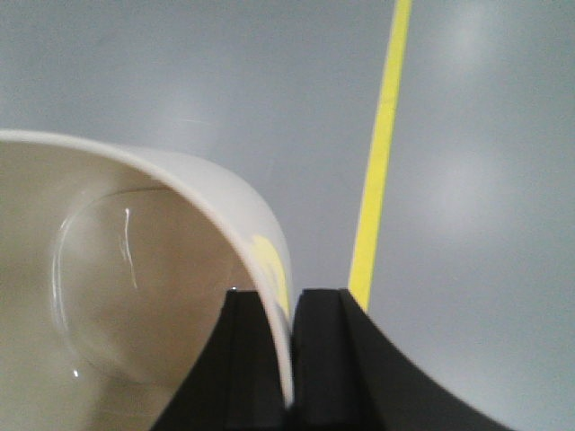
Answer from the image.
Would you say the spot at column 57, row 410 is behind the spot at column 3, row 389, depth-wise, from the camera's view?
Nope
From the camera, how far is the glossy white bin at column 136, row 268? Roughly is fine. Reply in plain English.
7 inches.
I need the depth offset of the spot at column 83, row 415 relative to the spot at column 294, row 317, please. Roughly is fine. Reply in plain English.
About 3 inches further away.
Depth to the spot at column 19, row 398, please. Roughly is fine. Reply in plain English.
Depth: 6 inches.
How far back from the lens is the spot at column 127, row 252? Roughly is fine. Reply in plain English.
Roughly 7 inches.
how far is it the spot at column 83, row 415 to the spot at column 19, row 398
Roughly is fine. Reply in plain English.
That's roughly 1 inch.
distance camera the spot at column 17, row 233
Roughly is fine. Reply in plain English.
About 6 inches from the camera.
